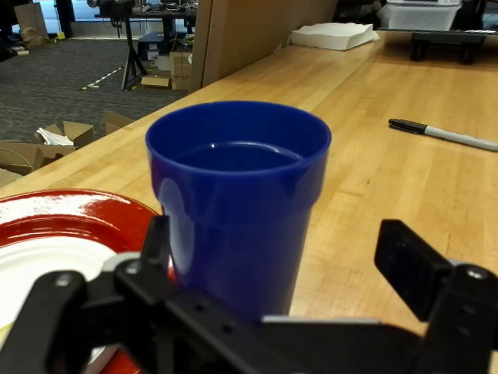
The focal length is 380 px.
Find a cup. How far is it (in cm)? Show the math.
Location: (240, 234)
Edge pixels: (153, 190), (308, 219)
Size in pixels = sqrt((308 - 153)^2 + (219 - 190)^2) = 158 px
Actual size ≈ 7.4 cm
Depth = focal length * actual size / size in pixels = 380 * 7.4 / 158 = 17.8 cm
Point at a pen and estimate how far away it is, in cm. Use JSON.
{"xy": [443, 135], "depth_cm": 52.4}
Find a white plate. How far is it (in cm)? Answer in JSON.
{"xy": [2, 269], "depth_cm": 29.7}
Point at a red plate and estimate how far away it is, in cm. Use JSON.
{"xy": [126, 213], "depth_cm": 34.6}
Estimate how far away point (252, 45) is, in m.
0.948
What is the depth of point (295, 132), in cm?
20.3
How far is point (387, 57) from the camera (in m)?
0.977
